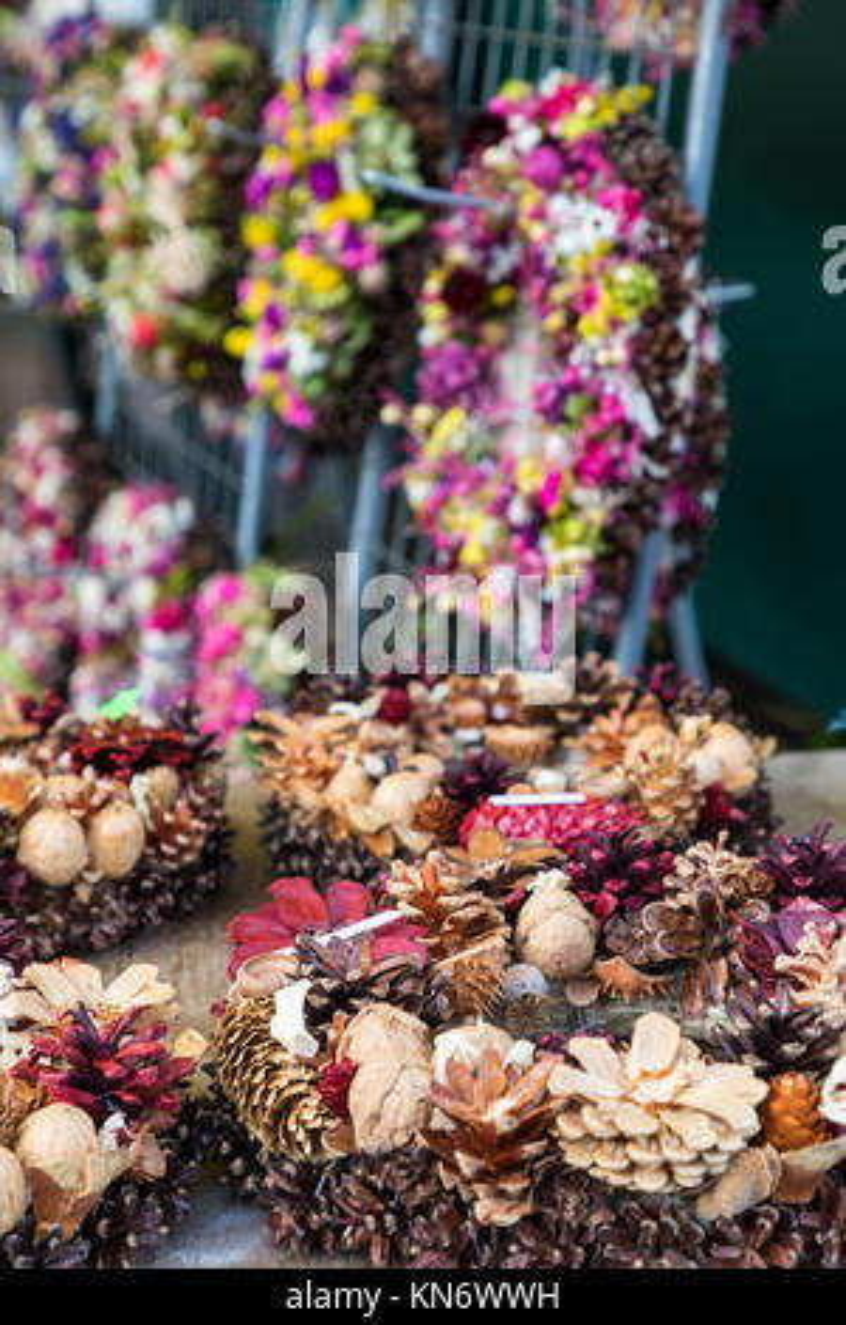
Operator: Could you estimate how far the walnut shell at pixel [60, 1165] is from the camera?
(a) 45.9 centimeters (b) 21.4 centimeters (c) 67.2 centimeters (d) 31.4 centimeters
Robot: (c) 67.2 centimeters
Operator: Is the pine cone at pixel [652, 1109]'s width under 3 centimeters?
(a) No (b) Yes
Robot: (a) No
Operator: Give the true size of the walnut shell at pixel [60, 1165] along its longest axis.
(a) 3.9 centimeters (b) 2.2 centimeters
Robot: (a) 3.9 centimeters
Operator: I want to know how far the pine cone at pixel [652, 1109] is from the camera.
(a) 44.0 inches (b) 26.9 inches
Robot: (b) 26.9 inches
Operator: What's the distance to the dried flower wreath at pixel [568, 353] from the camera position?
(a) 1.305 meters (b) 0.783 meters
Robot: (a) 1.305 meters
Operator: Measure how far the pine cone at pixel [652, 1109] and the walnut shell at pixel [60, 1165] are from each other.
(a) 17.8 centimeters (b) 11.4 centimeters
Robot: (a) 17.8 centimeters
